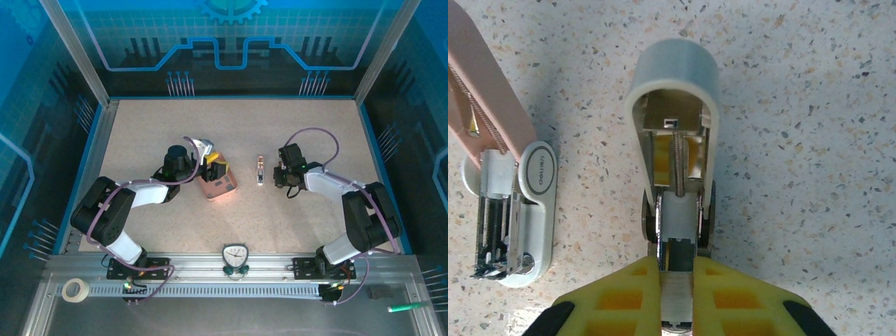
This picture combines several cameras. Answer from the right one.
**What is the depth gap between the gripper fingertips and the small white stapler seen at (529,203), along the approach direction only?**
3.4 cm.

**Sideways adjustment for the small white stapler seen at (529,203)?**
6.6 cm to the left, more or less.

